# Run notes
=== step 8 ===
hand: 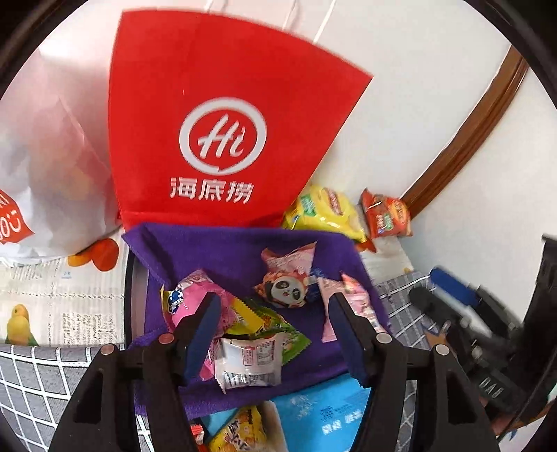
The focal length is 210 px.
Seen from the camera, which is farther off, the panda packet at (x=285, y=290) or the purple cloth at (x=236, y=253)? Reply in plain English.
Looks like the purple cloth.
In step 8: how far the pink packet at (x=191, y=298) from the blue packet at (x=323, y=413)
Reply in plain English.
6.5 inches or so.
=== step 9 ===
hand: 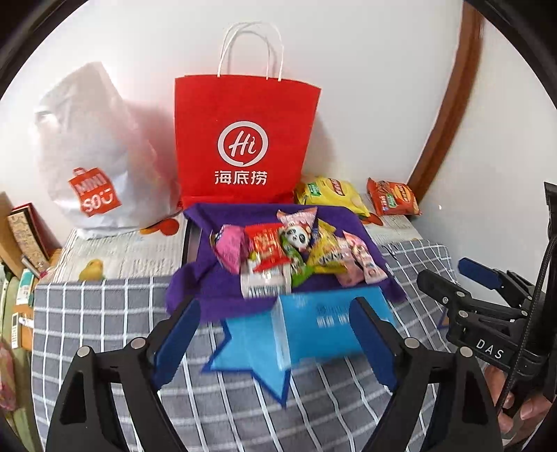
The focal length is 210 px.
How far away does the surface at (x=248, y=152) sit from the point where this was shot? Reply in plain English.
Close to 13.5 inches.
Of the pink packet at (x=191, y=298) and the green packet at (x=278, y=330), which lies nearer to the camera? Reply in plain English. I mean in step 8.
The pink packet.
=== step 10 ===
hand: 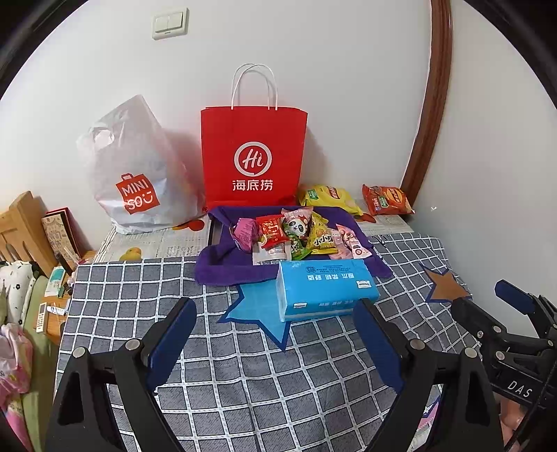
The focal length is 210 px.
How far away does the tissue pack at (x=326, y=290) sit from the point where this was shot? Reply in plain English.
Approximately 12.1 inches.
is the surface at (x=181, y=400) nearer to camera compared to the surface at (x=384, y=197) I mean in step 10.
Yes
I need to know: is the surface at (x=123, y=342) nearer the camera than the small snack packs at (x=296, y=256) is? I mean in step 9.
Yes
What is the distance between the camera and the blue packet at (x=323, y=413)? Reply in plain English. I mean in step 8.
It's roughly 5.9 inches from the lens.
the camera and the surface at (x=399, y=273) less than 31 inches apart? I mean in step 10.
Yes
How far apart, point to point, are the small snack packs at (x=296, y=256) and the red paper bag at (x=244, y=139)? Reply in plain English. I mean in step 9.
roughly 8.2 inches
